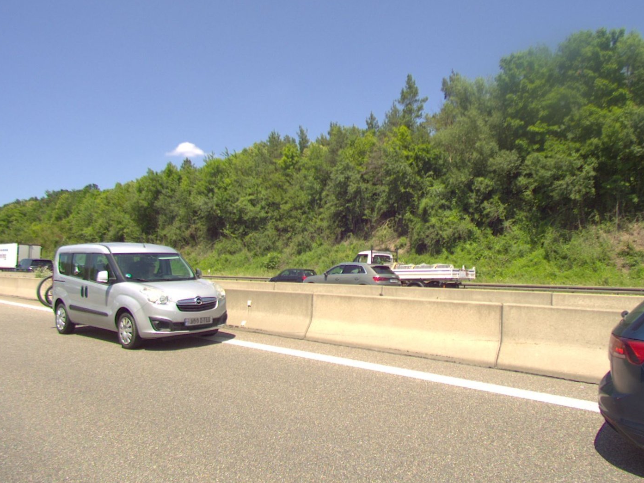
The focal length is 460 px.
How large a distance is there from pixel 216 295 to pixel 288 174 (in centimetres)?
4814

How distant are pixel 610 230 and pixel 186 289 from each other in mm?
31639

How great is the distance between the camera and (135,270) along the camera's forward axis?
9.88 m

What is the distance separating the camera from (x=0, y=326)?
438 inches

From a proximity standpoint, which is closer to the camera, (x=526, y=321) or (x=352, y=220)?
(x=526, y=321)

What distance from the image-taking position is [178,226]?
63.9 meters

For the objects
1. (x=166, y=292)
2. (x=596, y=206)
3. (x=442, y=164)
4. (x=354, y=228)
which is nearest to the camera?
(x=166, y=292)

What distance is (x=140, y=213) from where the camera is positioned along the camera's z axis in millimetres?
73502

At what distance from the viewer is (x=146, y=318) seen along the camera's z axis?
758 centimetres

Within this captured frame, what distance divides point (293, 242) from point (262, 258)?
4.74m

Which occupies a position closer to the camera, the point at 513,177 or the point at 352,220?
the point at 513,177

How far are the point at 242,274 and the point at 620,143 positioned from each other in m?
34.9

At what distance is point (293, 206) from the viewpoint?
51.8 meters

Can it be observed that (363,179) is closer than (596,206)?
No

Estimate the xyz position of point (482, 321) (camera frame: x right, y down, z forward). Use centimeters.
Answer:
(220, 107, 622)

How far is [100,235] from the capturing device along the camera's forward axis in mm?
78546

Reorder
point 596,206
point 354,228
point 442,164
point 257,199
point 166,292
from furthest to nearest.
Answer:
point 257,199 → point 354,228 → point 442,164 → point 596,206 → point 166,292

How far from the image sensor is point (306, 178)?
194 feet

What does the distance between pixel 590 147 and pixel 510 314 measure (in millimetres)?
30283

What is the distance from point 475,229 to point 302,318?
99.8 ft

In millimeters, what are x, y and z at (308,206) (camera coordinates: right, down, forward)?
(-1552, -3732, 51383)

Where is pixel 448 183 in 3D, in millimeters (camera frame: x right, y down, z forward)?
(10753, -4766, 39042)

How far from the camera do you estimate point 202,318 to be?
7.94 meters
